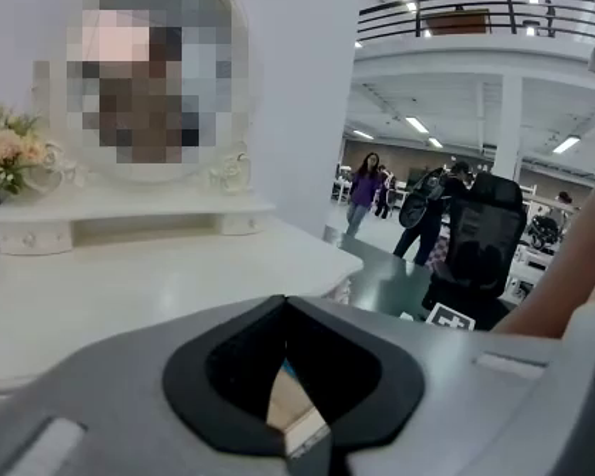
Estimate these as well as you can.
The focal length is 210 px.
Query: Which one's nearer, pixel (198, 188) or the tabletop near (115, 301)?
Result: The tabletop near (115, 301)
